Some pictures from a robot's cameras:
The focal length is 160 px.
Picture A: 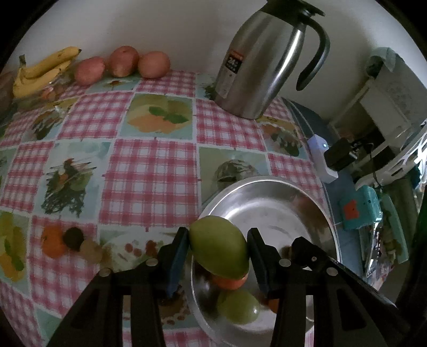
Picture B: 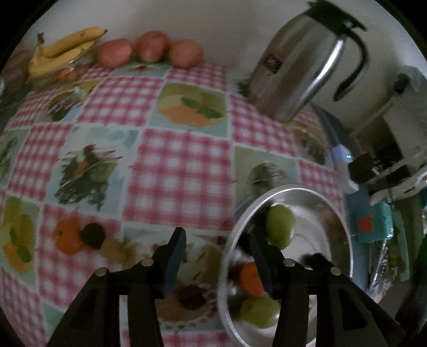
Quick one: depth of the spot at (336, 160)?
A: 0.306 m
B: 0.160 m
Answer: A
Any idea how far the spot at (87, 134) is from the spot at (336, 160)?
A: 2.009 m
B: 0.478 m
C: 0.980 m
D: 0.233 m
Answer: B
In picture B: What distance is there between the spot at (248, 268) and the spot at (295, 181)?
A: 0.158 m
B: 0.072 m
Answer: A
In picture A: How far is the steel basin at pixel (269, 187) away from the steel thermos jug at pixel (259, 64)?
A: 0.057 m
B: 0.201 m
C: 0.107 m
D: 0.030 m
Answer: B
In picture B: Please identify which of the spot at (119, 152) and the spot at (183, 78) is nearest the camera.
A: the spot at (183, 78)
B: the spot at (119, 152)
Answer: B
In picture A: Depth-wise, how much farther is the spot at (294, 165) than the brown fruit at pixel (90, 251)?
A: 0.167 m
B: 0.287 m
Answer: A
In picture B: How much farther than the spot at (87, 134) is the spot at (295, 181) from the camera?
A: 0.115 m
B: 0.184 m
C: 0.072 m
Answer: C
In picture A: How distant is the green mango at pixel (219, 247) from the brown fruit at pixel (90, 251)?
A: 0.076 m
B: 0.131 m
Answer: B
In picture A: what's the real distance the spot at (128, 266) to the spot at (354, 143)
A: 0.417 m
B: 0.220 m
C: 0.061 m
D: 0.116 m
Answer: A
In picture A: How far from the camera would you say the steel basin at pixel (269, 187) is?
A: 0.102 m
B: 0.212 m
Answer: B
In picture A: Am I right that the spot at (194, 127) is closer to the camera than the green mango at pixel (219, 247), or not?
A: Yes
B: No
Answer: B
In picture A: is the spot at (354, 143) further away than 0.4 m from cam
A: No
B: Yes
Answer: A
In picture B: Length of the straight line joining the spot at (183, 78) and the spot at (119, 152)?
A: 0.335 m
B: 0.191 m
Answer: B
